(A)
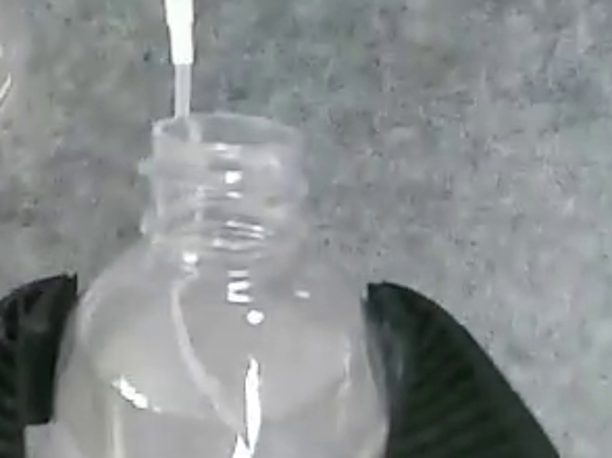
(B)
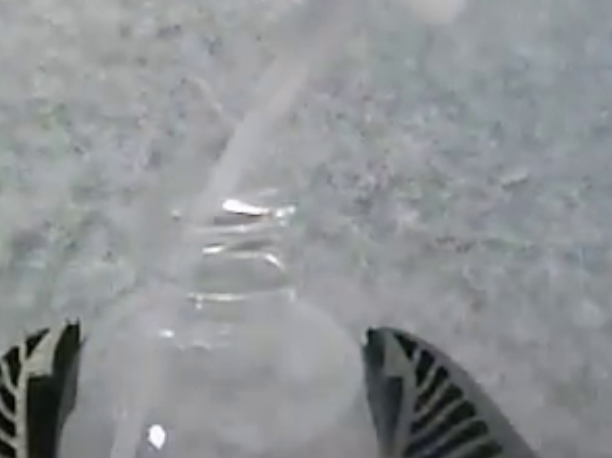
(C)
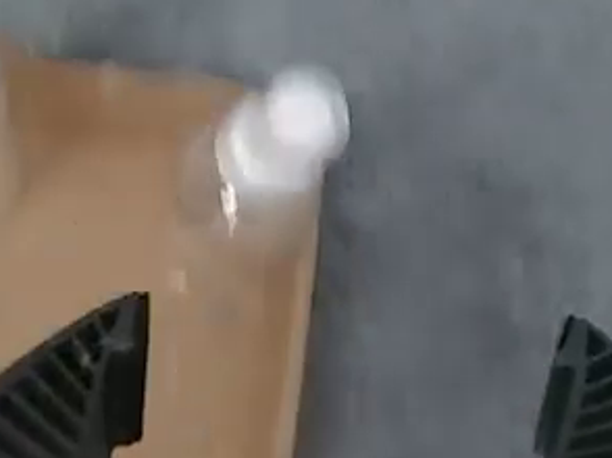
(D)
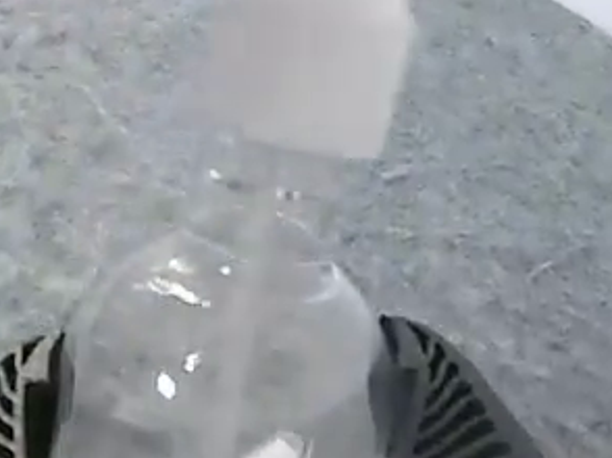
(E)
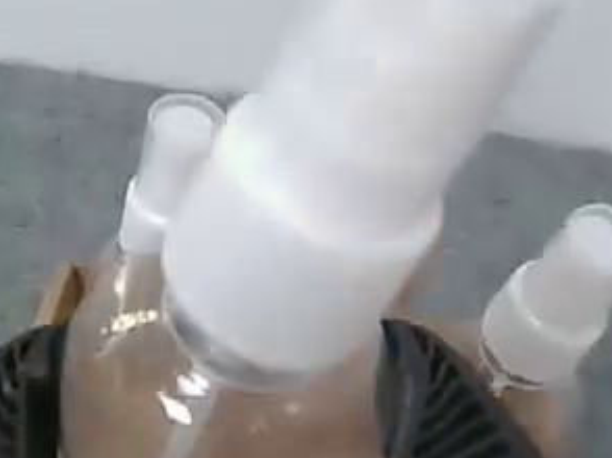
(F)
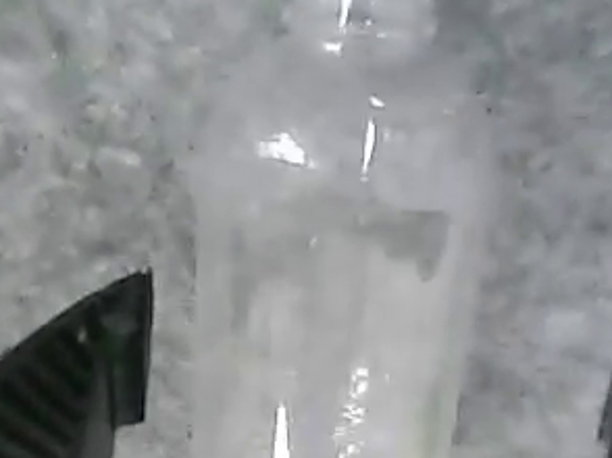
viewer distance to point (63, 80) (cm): 15
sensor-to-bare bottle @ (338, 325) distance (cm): 17
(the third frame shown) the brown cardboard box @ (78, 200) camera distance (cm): 39
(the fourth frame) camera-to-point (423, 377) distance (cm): 12
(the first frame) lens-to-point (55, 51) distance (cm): 19
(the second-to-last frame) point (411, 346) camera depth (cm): 12
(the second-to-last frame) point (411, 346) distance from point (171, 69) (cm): 42
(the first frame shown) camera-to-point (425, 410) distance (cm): 11
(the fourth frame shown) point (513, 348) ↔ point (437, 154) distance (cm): 8
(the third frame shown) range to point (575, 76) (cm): 46
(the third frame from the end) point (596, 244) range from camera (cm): 31
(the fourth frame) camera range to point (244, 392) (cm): 13
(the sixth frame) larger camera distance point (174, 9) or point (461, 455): point (461, 455)
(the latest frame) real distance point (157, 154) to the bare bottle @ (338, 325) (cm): 4
